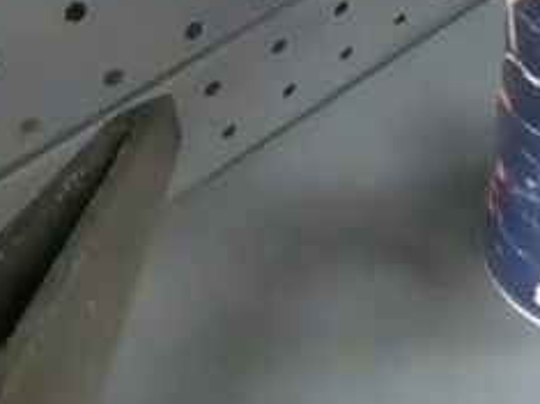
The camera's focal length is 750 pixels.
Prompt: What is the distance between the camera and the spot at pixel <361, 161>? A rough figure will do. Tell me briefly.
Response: 10 inches from the camera.

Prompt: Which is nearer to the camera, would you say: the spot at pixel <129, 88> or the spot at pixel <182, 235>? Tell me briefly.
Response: That would be the spot at pixel <129, 88>.

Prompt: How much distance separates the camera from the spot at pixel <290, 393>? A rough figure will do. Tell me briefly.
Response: The spot at pixel <290, 393> sits about 9 inches away.

